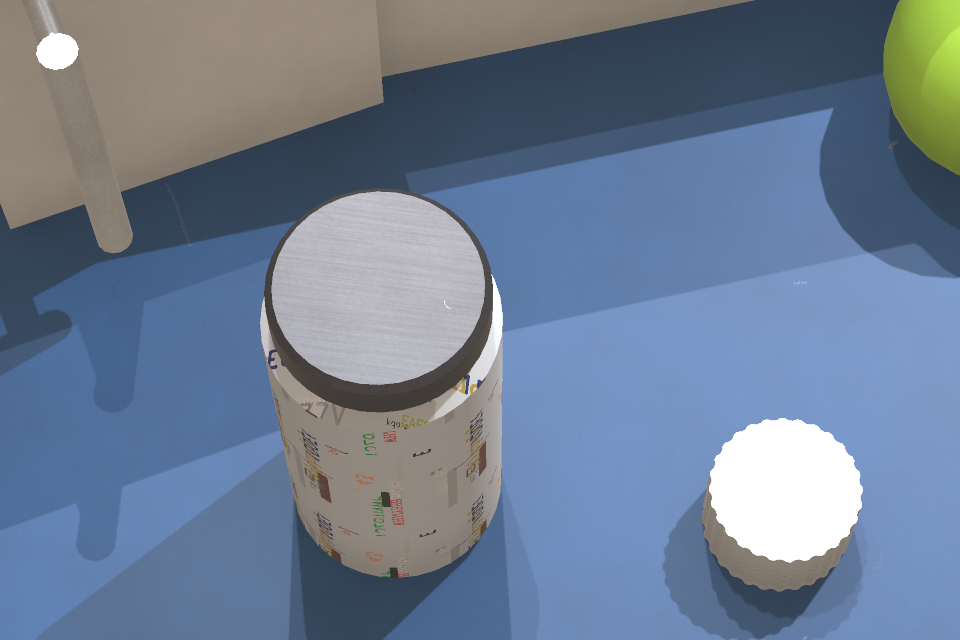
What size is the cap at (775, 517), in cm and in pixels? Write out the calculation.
Real span: about 5.0 cm
Edge pixels: (754, 584), (807, 424)
Apparent span = sqrt((807 - 754)^2 + (584 - 424)^2) = 169 px
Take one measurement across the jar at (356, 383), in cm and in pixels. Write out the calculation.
Real span: about 6.1 cm
Edge pixels: (270, 383), (501, 383)
Apparent span = 501 - 270 = 231 px
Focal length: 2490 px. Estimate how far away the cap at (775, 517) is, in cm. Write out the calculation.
Distance from the camera = focal length * real span / apparent span = 2490 * 5.0 / 169 = 73.7 cm
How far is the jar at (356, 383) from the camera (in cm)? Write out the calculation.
Distance from the camera = focal length * real span / apparent span = 2490 * 6.1 / 231 = 65.8 cm
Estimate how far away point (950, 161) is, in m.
0.761
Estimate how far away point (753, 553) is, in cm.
71.3
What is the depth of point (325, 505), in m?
0.693
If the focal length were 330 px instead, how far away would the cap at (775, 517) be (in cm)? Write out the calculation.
Distance from the camera = focal length * real span / apparent span = 330 * 5.0 / 169 = 9.8 cm
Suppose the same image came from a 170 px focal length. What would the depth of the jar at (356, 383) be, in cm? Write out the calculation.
Distance from the camera = focal length * real span / apparent span = 170 * 6.1 / 231 = 4.5 cm
